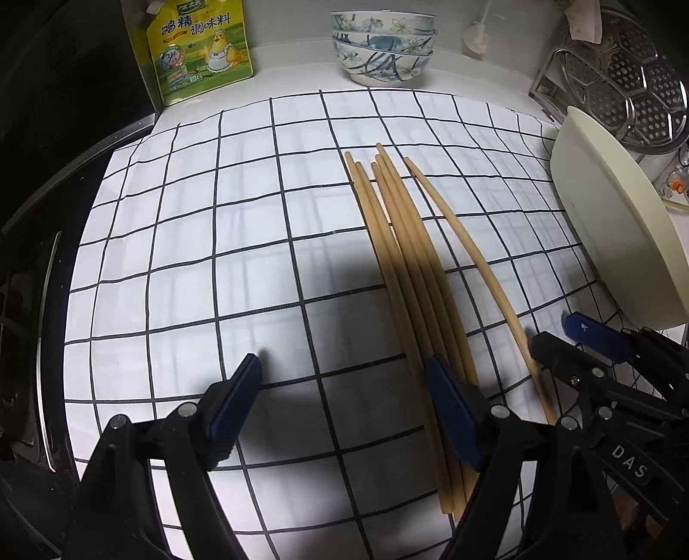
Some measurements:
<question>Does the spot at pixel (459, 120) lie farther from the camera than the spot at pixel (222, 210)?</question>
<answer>yep</answer>
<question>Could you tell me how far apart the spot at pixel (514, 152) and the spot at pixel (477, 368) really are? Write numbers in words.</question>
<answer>two hundred forty-one millimetres</answer>
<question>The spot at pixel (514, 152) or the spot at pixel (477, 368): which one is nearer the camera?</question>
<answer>the spot at pixel (477, 368)</answer>
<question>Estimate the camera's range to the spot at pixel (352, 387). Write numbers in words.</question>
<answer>one hundred twenty-two millimetres</answer>
